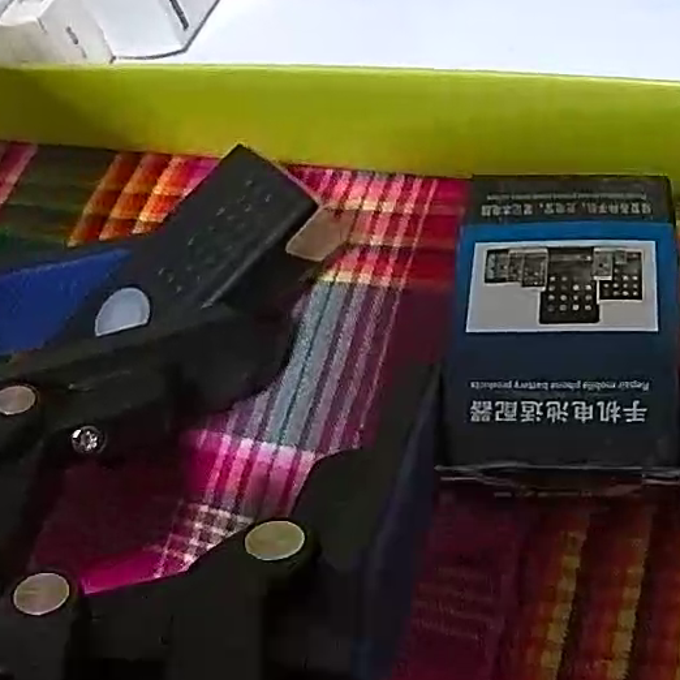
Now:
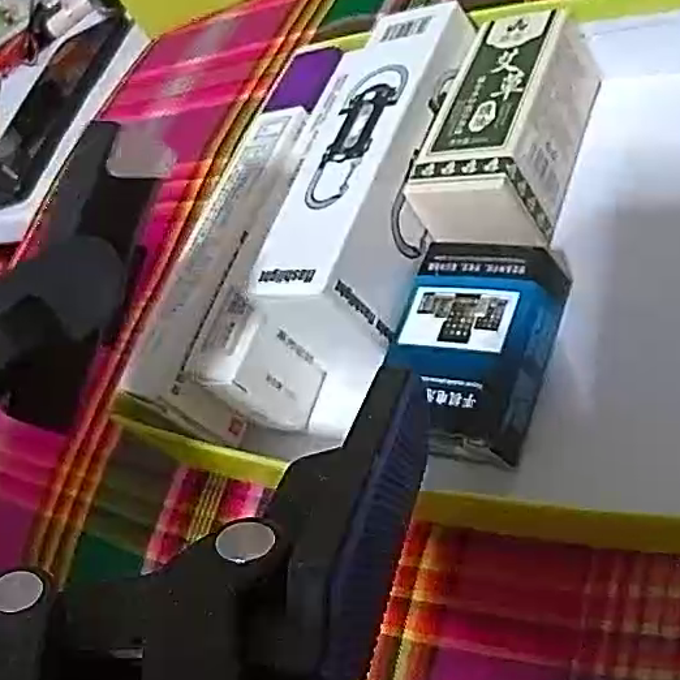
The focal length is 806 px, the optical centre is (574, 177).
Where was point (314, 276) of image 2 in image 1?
out of view
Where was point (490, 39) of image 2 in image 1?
out of view
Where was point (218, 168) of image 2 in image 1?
out of view
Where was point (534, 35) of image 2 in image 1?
out of view
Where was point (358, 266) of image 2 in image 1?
out of view
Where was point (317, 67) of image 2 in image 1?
out of view
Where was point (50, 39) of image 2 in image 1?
out of view
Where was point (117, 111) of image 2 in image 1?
out of view
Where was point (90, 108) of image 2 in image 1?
out of view
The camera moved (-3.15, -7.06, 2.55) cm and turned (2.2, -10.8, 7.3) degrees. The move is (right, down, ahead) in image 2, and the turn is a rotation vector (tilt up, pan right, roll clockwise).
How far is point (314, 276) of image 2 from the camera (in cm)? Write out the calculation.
In image 1: out of view, so can't triangulate
Depth by eye ≈ 18.2 cm
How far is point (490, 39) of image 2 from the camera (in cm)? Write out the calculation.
In image 1: out of view, so can't triangulate
Depth by eye ≈ 24.2 cm
